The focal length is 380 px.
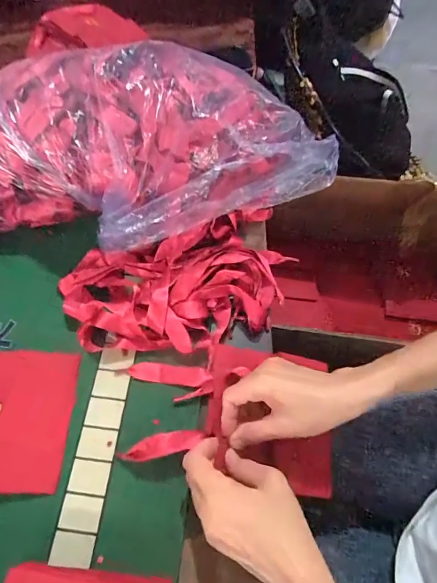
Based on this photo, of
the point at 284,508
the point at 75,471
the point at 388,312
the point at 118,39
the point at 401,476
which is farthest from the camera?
the point at 388,312

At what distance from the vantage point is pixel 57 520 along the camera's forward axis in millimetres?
379

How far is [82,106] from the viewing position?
1.259ft

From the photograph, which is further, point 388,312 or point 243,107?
point 388,312

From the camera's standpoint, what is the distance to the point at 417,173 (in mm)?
858

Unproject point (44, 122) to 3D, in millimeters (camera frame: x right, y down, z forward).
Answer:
(-186, -181, 387)

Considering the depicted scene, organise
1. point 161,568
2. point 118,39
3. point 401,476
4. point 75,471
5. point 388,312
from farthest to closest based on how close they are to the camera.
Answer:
point 388,312 → point 118,39 → point 401,476 → point 75,471 → point 161,568

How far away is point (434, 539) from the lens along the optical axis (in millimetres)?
410

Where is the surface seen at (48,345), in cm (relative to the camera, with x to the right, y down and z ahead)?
(-33.6, 10.4, 73.8)

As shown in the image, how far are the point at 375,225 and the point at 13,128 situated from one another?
66.0 centimetres

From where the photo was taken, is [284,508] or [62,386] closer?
[284,508]

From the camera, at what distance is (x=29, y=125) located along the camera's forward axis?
1.290ft

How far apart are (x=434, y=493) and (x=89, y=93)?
1.897ft

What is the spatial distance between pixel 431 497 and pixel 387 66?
150.7 cm

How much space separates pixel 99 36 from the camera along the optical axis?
677 mm

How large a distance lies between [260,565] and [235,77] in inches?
19.26

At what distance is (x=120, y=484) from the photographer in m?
0.392

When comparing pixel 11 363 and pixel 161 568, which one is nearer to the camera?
pixel 161 568

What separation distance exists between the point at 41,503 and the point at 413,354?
40.3 centimetres

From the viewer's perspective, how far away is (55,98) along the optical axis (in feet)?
1.278

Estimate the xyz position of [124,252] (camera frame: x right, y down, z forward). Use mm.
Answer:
(-117, -49, 458)

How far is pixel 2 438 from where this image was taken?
39.8 centimetres

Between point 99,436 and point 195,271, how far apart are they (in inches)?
8.20
